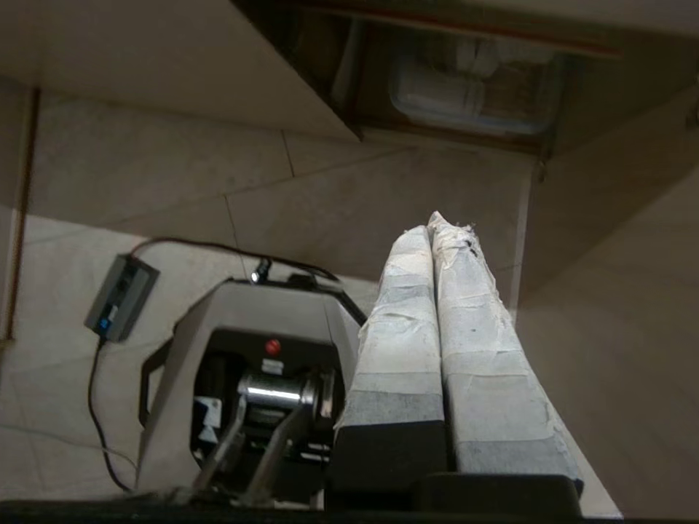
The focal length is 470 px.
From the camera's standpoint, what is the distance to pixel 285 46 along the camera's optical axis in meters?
0.517

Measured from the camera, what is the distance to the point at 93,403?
1373mm

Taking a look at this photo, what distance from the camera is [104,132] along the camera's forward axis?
1.297m

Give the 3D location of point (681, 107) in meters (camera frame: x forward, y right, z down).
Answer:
(0.391, 0.296, -0.138)

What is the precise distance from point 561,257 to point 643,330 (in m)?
0.351

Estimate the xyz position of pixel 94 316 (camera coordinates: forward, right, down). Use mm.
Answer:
(1276, -653, 141)

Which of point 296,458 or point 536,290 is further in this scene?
point 296,458

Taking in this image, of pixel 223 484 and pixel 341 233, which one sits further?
pixel 341 233

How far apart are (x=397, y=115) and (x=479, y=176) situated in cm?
25.6

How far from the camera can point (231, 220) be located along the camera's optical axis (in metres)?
1.252

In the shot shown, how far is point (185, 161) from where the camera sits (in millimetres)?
1257

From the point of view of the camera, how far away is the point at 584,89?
2.323ft

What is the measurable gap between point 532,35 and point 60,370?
143.2 centimetres

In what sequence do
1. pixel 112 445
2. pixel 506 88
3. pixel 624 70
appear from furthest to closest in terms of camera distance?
pixel 112 445 → pixel 506 88 → pixel 624 70

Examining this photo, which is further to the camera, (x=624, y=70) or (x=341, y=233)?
(x=341, y=233)

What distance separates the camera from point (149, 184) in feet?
4.212

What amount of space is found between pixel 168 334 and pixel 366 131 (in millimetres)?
757

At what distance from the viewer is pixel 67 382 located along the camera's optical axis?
1.380m

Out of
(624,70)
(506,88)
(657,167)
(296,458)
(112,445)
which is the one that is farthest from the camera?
(112,445)

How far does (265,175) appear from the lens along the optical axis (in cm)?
121.5

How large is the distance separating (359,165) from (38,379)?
1.078 meters

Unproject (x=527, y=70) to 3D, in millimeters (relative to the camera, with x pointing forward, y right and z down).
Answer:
(831, 326, -349)

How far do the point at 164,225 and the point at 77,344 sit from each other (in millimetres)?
424
